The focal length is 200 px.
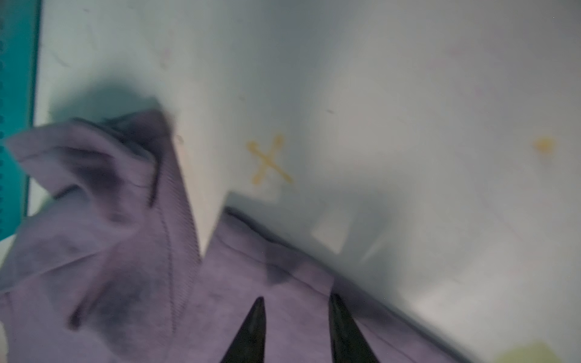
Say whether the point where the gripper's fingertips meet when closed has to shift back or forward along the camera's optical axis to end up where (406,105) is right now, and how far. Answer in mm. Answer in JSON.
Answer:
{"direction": "back", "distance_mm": 20}

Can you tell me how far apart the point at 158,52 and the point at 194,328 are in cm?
14.8

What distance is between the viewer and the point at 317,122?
8.5 cm

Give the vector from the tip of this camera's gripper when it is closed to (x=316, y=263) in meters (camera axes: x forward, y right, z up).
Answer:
(0.004, 0.012, 0.016)

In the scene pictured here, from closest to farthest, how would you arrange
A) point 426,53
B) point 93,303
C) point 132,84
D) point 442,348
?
point 426,53
point 442,348
point 132,84
point 93,303

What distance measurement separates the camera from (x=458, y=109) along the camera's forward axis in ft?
0.228

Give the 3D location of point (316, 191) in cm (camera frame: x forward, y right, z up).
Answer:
(9.1, 1.0, -0.2)

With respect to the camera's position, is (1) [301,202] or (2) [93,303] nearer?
(1) [301,202]

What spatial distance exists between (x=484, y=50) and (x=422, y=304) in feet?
0.298

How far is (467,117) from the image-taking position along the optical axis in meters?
0.069

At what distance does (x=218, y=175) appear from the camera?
4.18 inches

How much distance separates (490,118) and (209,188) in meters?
0.120

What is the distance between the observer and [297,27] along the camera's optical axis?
0.261 ft

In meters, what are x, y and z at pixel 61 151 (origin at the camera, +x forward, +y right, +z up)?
(0.092, -0.104, 0.015)

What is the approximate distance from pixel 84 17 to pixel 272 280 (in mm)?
166

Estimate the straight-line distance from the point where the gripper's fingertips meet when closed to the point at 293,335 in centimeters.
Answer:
2.9

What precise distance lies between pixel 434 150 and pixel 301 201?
2.17 inches

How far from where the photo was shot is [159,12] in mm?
96

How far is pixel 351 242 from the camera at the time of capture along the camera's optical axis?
9.2cm

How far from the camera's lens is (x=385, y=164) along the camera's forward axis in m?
0.080

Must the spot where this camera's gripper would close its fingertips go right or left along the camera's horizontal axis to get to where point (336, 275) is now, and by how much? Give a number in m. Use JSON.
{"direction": "right", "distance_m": 0.021}

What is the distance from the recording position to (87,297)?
13.0 cm

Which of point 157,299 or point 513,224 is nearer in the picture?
point 513,224

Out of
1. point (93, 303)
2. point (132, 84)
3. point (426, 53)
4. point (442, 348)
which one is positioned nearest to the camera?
point (426, 53)

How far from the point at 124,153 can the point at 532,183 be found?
0.160 meters

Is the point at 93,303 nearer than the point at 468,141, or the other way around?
the point at 468,141

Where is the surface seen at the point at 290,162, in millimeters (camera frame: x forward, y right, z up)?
(92, -1, 10)
